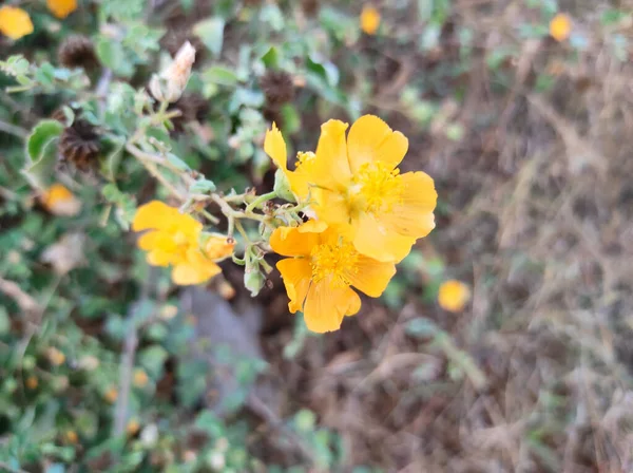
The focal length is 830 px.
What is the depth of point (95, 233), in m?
0.266
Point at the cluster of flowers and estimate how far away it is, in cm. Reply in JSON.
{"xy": [333, 227], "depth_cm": 17.9}
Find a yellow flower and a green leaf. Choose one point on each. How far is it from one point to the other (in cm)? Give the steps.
Yellow flower: at (370, 188), depth ≈ 18.7 cm
Green leaf: at (42, 152), depth ≈ 20.6 cm
Gap in the image plane ≈ 8.1 cm
Depth gap = 20.6 - 18.7 = 1.9 cm
Total distance = sqrt(gap in the image plane^2 + depth gap^2) = sqrt(8.1^2 + 1.9^2) = 8.3 cm
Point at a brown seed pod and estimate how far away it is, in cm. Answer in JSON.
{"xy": [79, 145], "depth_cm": 20.2}
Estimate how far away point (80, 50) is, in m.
0.235
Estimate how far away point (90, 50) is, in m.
0.237
